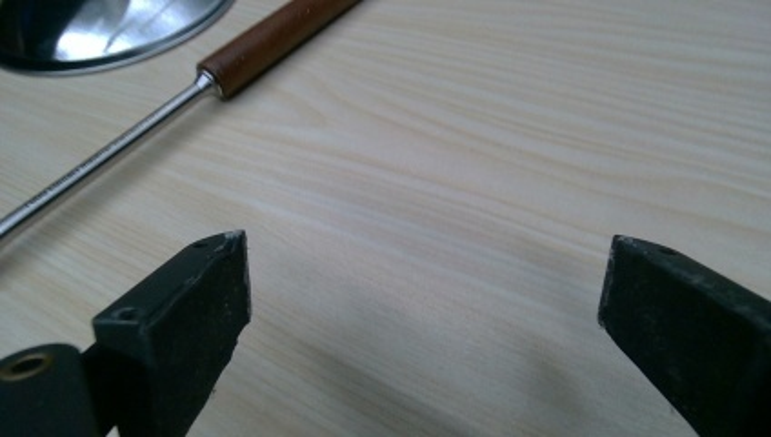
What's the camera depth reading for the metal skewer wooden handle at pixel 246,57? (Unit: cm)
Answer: 18.0 centimetres
